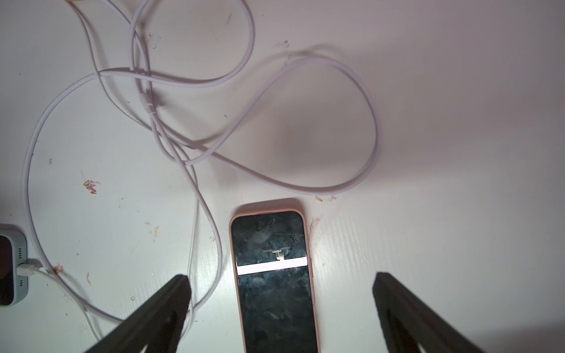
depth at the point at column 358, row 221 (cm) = 19.3
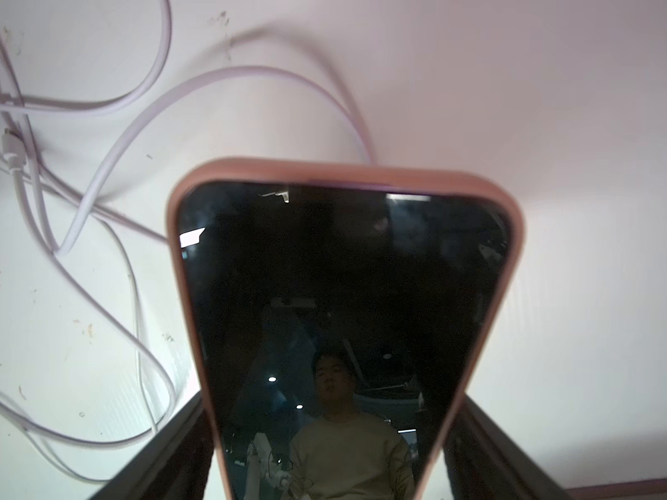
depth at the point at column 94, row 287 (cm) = 19.3
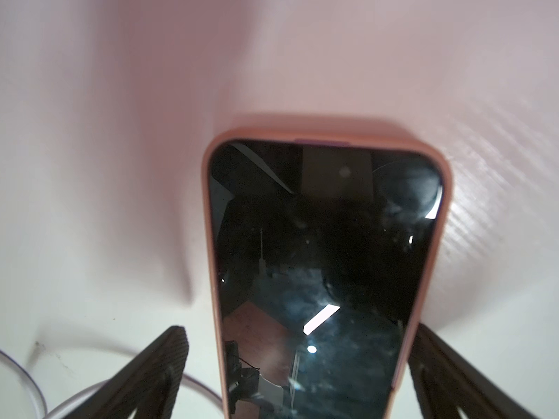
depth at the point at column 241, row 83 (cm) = 7.4
